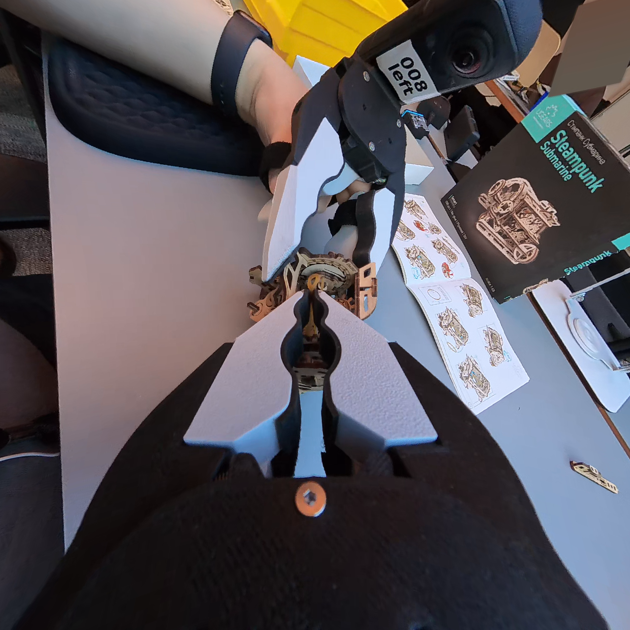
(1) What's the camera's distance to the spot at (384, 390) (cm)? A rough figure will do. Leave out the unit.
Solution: 8
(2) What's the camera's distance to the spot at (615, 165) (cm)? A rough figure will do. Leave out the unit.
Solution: 27
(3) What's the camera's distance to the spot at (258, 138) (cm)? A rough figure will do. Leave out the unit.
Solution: 27
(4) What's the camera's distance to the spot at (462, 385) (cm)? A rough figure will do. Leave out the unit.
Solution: 28
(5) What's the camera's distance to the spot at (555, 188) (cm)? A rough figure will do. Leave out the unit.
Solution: 31
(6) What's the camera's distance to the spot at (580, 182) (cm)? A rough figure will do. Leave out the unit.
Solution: 29
